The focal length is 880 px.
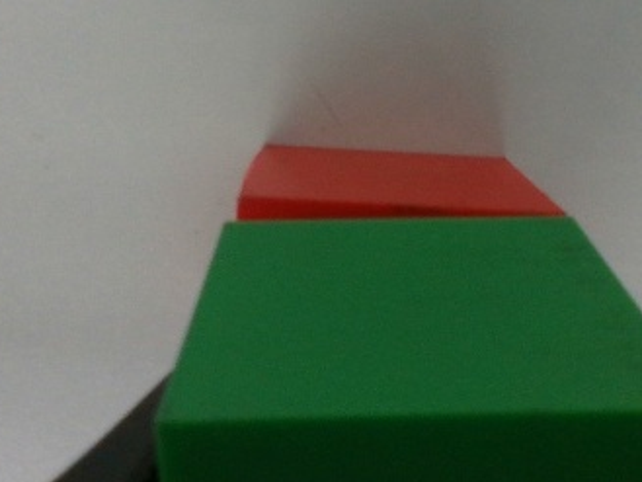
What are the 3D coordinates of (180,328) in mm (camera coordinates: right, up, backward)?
(-29, -18, -188)

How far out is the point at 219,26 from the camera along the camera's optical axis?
16.7 cm

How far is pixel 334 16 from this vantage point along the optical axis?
0.546 feet

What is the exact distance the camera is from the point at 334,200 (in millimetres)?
140

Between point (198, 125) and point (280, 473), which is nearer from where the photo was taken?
point (280, 473)

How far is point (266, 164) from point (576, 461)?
8.8 cm

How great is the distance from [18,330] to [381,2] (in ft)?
0.33

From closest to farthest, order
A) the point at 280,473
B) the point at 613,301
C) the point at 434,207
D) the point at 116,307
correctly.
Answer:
the point at 280,473
the point at 613,301
the point at 434,207
the point at 116,307

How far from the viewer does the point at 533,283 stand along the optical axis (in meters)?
0.11

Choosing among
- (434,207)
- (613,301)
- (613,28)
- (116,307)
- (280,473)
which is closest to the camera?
(280,473)

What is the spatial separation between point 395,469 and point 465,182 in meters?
0.08

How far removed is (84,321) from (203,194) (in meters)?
0.04

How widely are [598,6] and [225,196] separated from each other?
8.1cm

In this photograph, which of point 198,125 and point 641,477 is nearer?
point 641,477

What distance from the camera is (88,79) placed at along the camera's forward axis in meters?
0.17

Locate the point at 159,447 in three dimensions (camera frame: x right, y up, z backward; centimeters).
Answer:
(-1.5, -2.0, -8.6)

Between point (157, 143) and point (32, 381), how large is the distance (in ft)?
0.20

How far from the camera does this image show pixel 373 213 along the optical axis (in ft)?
0.46

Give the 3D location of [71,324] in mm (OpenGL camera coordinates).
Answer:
(-52, -17, -188)

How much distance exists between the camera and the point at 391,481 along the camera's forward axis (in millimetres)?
85

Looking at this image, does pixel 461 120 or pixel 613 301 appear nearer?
pixel 613 301

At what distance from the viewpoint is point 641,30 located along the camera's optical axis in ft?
0.55

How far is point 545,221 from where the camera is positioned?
0.438 ft
